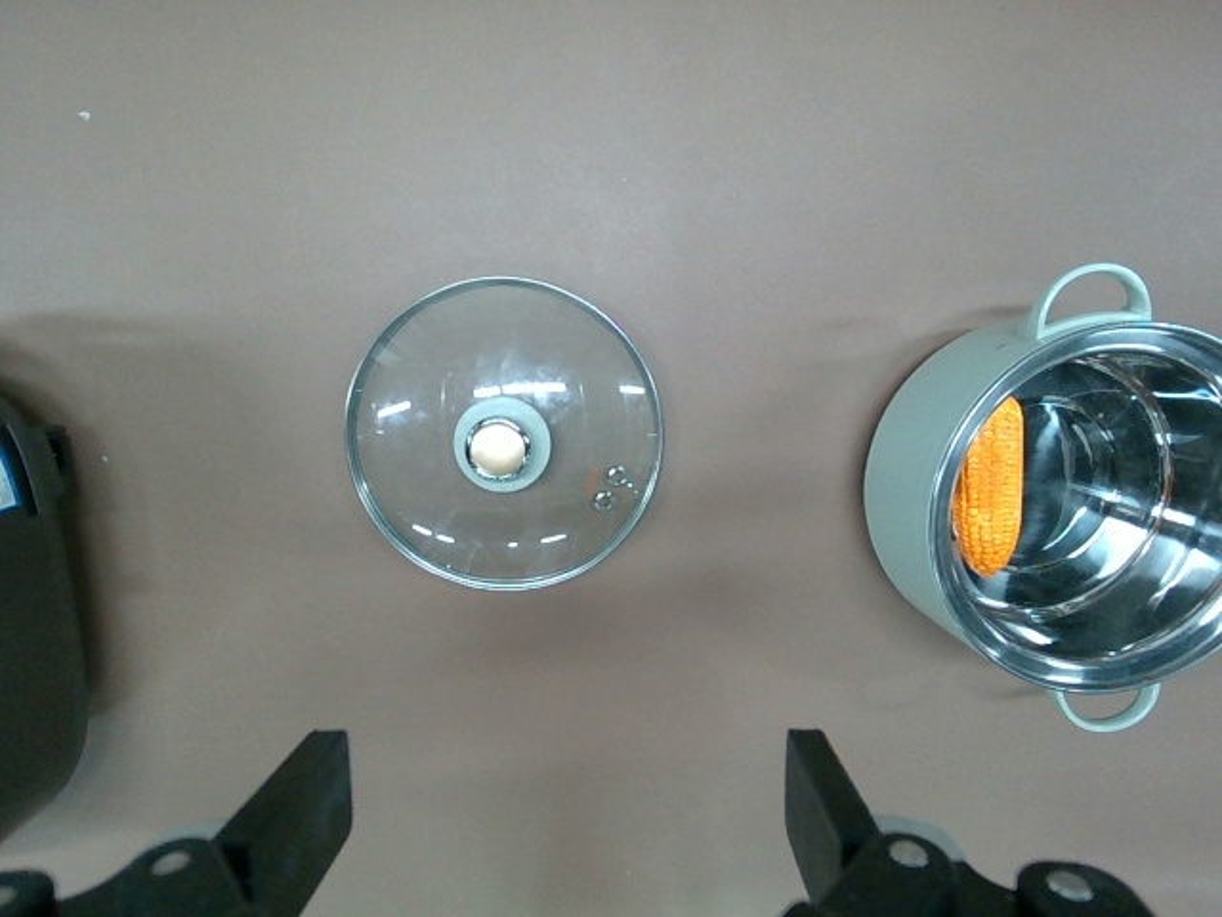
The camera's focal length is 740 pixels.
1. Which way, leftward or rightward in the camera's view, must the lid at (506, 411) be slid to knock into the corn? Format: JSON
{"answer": "rightward"}
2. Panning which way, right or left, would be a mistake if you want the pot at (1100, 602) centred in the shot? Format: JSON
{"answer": "left"}
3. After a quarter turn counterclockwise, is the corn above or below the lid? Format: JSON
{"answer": "above"}
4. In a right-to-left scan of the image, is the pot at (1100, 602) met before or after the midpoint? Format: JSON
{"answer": "before"}
